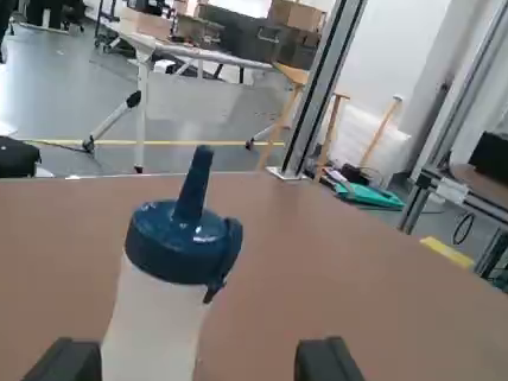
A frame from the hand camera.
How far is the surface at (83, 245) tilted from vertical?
approx. 90 deg
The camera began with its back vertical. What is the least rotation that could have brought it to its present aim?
approx. 20 deg
